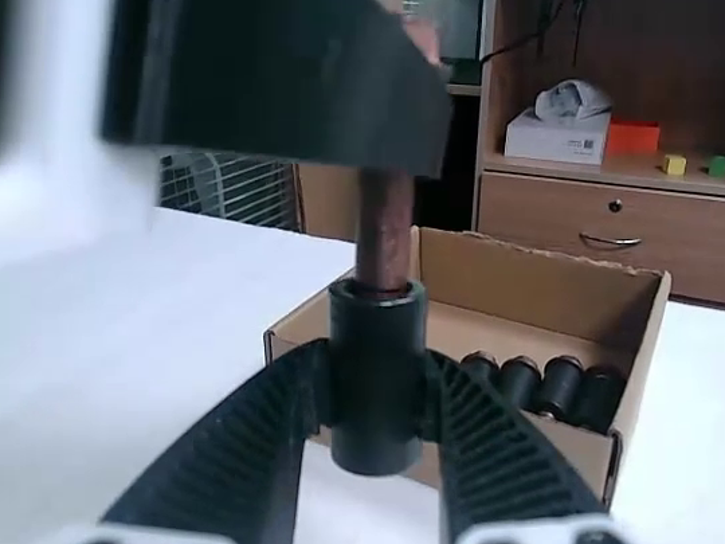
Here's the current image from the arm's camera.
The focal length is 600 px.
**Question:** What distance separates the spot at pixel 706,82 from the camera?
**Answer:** 1.454 m.

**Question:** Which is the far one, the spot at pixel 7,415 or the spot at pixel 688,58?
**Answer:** The spot at pixel 688,58.

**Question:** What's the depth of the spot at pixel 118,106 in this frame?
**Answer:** 0.062 m.

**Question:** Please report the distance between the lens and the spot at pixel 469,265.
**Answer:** 0.403 m.

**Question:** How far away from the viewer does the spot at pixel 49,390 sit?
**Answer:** 0.351 m.

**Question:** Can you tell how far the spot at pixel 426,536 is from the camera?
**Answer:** 0.254 m.

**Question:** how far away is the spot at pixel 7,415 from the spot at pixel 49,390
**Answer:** 0.025 m.

